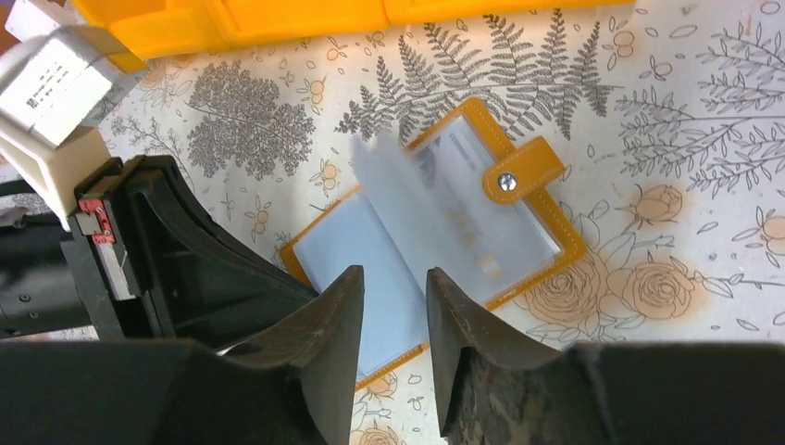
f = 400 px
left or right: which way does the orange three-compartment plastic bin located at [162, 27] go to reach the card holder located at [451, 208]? right
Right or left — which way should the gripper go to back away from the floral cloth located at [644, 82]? left
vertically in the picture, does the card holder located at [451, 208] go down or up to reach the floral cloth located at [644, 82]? up
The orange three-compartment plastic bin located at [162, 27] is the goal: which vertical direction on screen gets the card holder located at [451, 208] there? up
